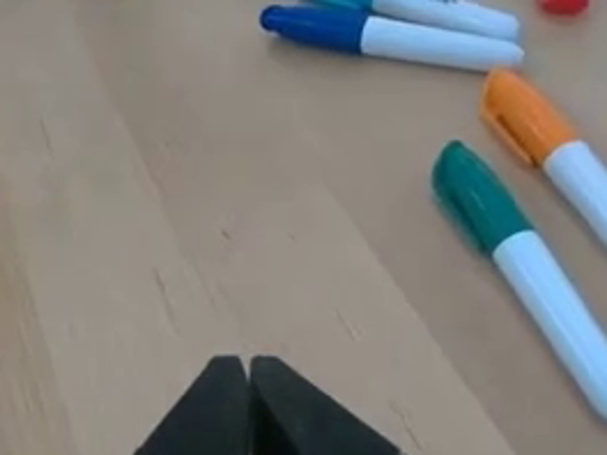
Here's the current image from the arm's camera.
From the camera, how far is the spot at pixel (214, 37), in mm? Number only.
285
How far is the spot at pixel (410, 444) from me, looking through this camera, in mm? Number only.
179
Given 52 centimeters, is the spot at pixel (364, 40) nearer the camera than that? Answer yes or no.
Yes
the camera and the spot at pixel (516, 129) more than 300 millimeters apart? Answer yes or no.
No
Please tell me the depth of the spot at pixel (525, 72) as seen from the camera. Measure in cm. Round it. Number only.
26
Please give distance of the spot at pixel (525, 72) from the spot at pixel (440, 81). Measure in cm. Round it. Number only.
3
